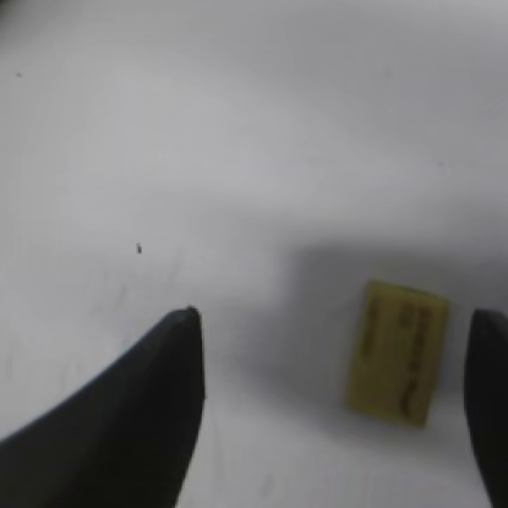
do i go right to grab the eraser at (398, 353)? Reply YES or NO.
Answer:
YES
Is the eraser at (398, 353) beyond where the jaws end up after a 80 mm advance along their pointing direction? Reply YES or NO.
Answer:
NO
